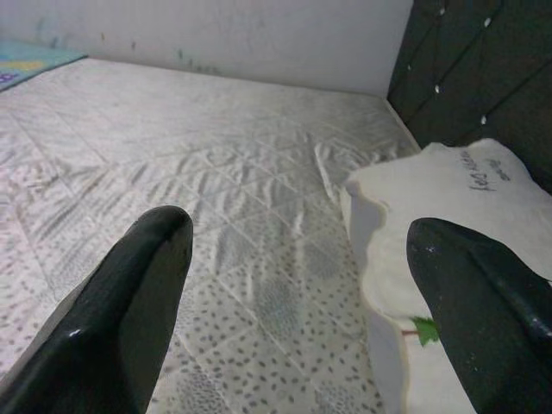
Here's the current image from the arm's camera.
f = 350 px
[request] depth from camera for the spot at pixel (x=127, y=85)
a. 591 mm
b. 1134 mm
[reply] b. 1134 mm
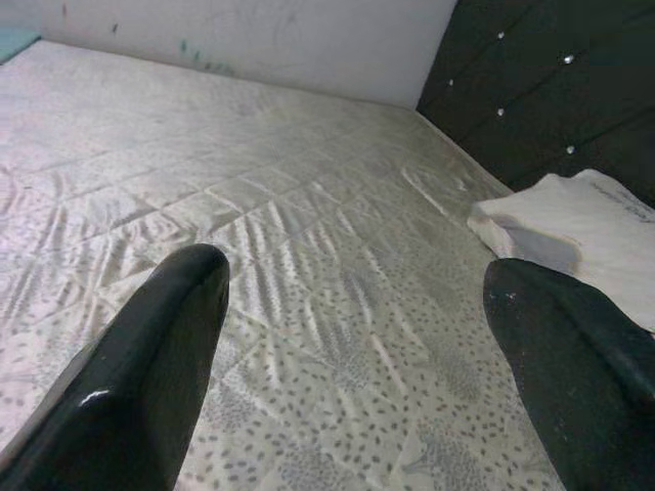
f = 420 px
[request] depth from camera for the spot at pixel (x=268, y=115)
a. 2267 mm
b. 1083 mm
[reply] b. 1083 mm
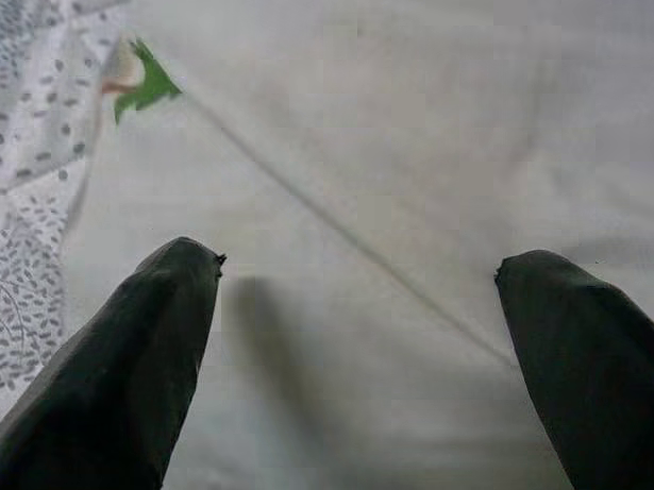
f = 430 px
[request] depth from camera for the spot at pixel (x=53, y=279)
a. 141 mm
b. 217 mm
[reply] a. 141 mm
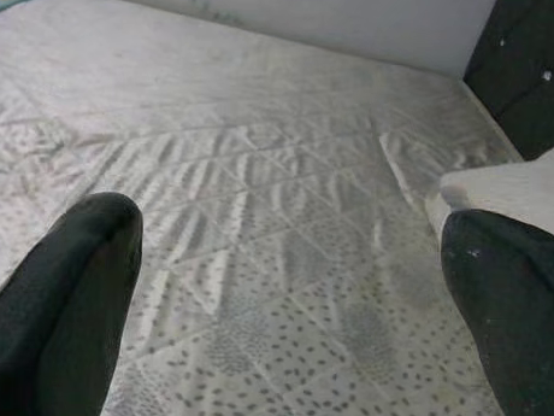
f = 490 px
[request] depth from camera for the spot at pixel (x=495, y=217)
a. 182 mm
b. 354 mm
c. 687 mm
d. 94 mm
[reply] d. 94 mm
